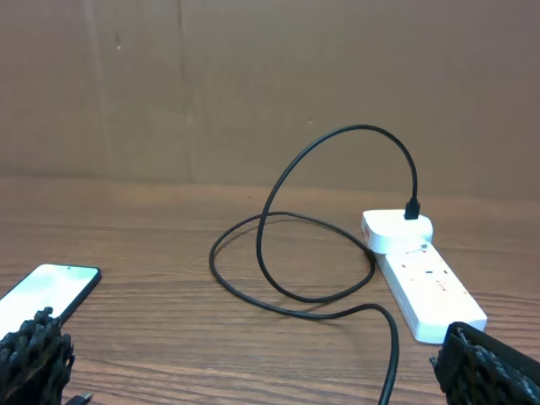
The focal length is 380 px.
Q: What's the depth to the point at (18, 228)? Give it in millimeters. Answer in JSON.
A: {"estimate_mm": 497}
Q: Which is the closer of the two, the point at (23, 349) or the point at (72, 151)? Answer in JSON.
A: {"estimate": "point at (23, 349)"}
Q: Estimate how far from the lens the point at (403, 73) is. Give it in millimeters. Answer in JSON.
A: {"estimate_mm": 535}
